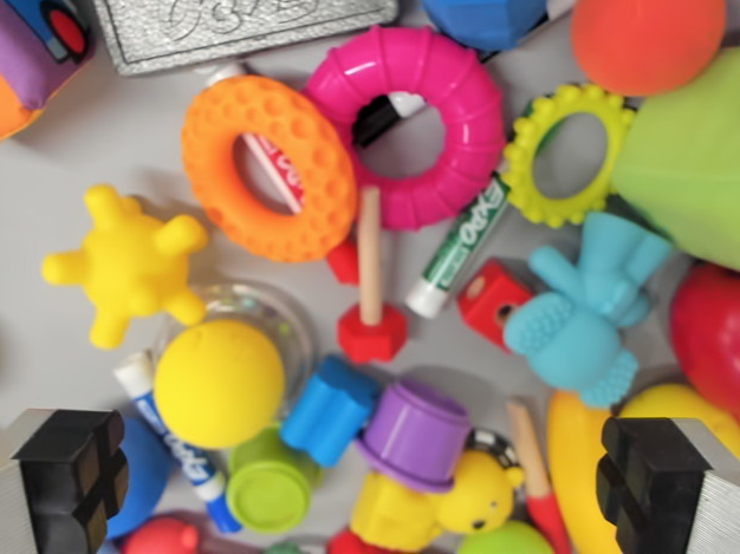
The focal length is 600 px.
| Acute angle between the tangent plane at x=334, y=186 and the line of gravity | 73 deg |
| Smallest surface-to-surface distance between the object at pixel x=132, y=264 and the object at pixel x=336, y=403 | 63 millimetres |
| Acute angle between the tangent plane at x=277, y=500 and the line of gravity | 89 deg |
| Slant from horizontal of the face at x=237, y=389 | 36 deg |
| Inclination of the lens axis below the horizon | 72 deg |
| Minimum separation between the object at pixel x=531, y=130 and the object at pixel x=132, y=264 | 140 millimetres |
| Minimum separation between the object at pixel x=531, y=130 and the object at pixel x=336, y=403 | 118 millimetres |
